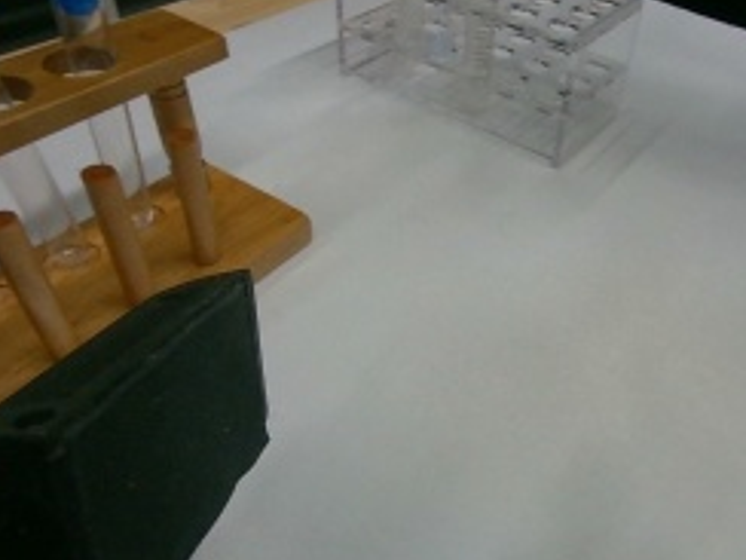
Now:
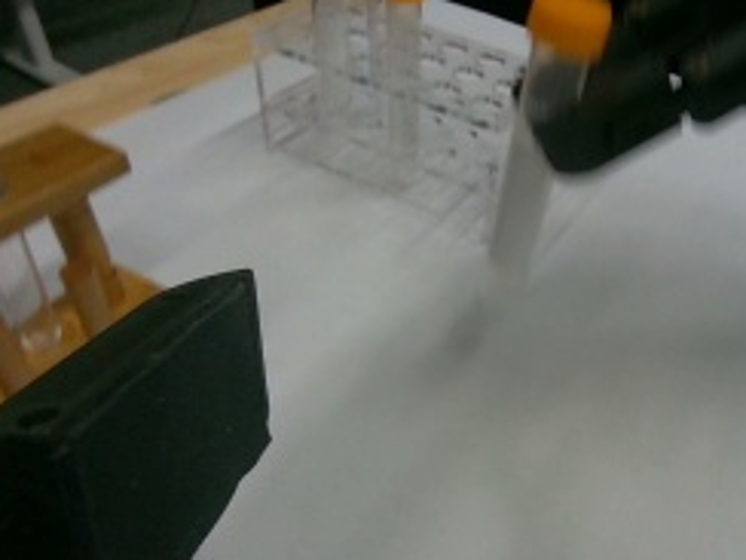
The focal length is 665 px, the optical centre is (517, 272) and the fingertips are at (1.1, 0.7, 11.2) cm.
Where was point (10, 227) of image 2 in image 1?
[118, 99]
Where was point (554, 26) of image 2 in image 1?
out of view
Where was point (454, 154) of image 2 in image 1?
[526, 80]
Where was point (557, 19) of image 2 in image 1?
out of view
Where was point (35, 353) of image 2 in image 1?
[137, 228]
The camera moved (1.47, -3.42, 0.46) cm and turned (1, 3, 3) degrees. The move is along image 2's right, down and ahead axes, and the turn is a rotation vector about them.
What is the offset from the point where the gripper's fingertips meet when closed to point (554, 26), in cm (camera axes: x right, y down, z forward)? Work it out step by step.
In image 1: out of view, so can't triangulate
Estimated depth ≈ 16.9 cm
Right of the camera = (x - centre x) * depth / focal length = (554 - 517) * 16.9 / 665 = 0.9 cm
Down from the camera = (y - centre y) * depth / focal length = (26 - 272) * 16.9 / 665 = -6.3 cm
Offset = (right, down, depth) - fingertips = (0.9, -6.3, 16.9) - (1.1, 0.7, 11.2) = (-0.2, -7.0, 5.7) cm
Is that point where the fingertips would close? no
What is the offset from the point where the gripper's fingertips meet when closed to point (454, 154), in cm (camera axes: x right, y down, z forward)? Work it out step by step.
In image 1: (526, 80)
Lens distortion: small
Corrected for the turn = (526, 80) rotated by (-1, -3, -3) degrees = (481, 93)
Shift in y = 93 - 154 = -61 px
Pixels from centre = 93 - 272 = -179 px
Depth = (focal length * move down - pixels from centre * move ahead) / shift = (665 * (-3.42) - (-179) * 0.46) / (-61) = (-2274.3 - (-82.34)) / (-61) = -2191.96 / (-61) = 35.9 cm
Right of the camera = (x - centre x) * depth / focal length = (454 - 517) * 35.9 / 665 = -3.4 cm
Down from the camera = (y - centre y) * depth / focal length = (154 - 272) * 35.9 / 665 = -6.4 cm
Offset = (right, down, depth) - fingertips = (-3.4, -6.4, 35.9) - (1.1, 0.7, 11.2) = (-4.5, -7.1, 24.7) cm
Is that point where the fingertips would close? no
